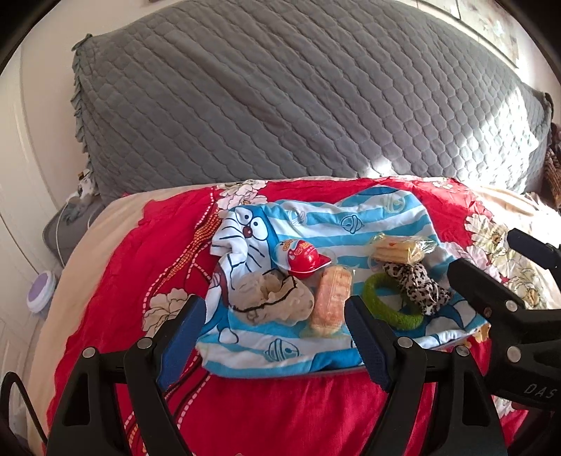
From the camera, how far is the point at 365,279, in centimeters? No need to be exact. It's roughly 27 cm from the lens.
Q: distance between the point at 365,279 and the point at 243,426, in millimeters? Looks like 233 mm.
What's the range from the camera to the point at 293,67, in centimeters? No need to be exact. Somewhere near 38 cm.
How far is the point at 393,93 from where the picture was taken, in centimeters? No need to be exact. Roughly 40 cm.
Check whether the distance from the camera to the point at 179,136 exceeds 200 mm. yep
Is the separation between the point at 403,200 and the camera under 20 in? yep
